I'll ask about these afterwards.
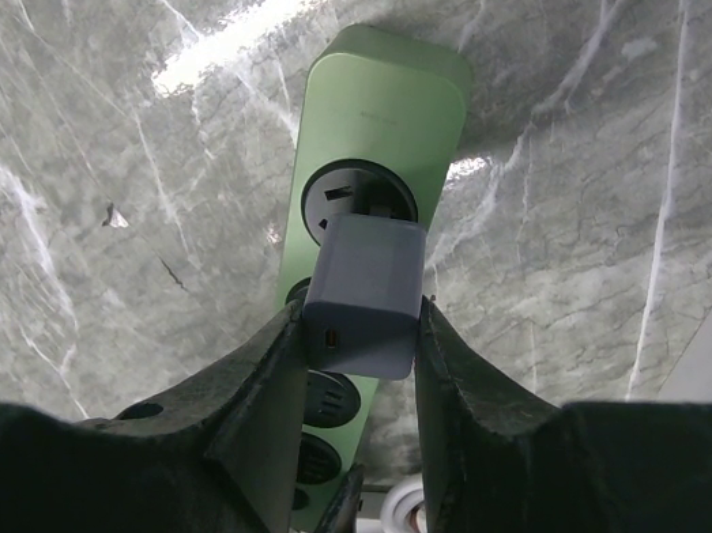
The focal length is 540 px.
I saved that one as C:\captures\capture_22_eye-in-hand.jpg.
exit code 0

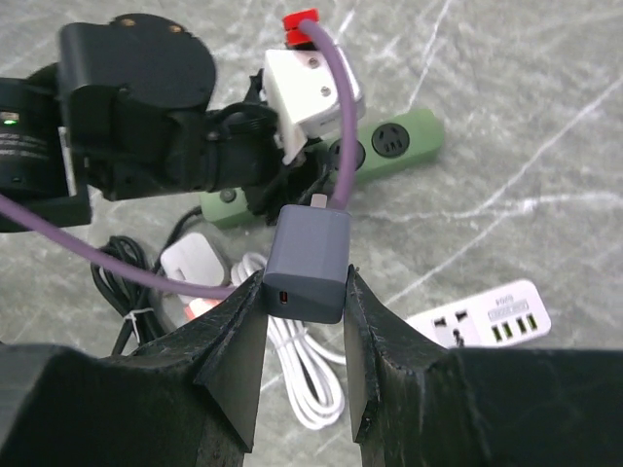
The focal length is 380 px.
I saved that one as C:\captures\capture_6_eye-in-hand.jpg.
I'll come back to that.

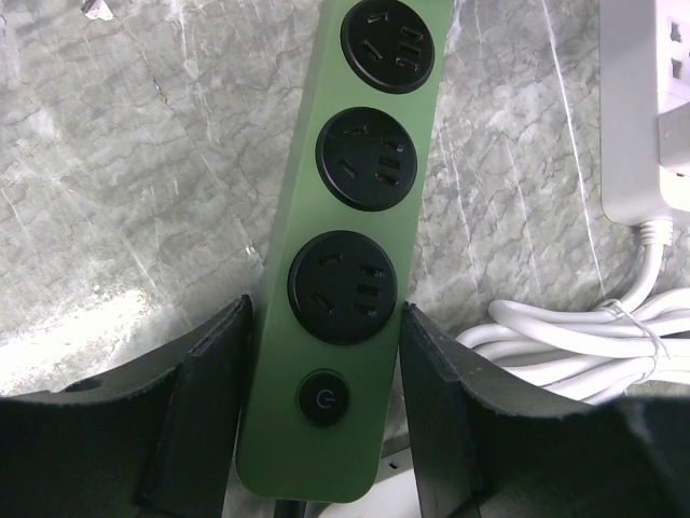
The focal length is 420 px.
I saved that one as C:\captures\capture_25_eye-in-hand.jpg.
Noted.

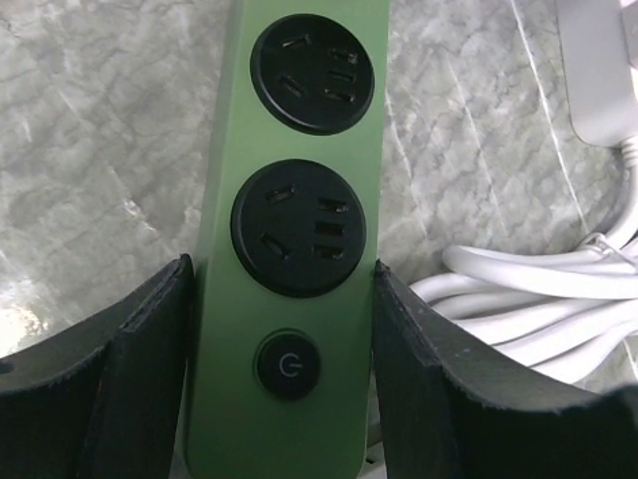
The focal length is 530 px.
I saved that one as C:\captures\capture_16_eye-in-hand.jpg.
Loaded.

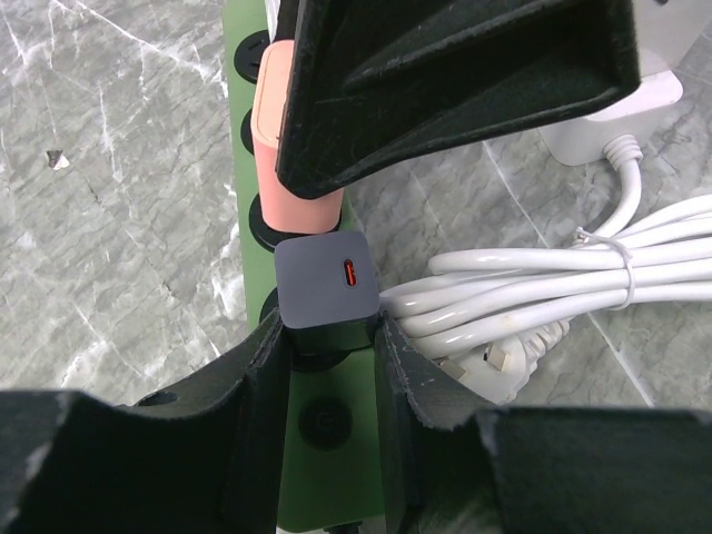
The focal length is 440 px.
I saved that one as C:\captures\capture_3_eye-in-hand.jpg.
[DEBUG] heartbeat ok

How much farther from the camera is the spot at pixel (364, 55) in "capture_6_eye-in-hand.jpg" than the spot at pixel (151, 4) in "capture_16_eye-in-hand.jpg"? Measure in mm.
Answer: 262
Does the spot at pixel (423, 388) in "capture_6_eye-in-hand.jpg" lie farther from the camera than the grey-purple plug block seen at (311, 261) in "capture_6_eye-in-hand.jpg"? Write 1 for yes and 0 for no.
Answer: 0
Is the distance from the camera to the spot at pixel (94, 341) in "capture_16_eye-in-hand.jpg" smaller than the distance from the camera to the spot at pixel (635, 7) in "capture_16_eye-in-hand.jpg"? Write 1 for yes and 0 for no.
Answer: 1
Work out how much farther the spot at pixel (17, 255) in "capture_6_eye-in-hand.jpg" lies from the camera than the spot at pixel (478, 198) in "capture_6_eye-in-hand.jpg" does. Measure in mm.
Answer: 59
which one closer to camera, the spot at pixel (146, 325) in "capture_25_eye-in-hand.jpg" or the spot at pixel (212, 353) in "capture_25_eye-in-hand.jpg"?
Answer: spot at pixel (212, 353) in "capture_25_eye-in-hand.jpg"
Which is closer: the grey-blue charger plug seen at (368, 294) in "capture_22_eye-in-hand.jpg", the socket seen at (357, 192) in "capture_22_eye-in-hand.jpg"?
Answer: grey-blue charger plug
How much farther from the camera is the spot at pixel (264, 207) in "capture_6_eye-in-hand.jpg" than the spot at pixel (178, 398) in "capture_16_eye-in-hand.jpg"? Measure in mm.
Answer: 190
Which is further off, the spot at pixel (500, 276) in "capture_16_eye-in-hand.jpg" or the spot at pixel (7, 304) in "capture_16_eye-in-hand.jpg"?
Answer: spot at pixel (500, 276) in "capture_16_eye-in-hand.jpg"
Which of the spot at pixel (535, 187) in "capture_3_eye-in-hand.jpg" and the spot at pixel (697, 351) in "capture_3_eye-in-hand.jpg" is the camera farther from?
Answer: spot at pixel (535, 187) in "capture_3_eye-in-hand.jpg"
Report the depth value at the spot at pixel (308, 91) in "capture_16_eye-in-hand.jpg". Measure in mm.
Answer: 143
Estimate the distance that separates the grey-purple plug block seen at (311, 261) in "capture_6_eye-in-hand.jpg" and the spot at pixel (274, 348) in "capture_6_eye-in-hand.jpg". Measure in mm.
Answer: 58
